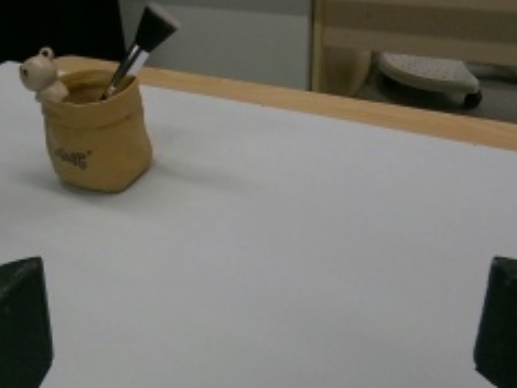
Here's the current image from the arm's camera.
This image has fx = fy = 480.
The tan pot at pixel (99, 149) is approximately 7.8 centimeters in width.
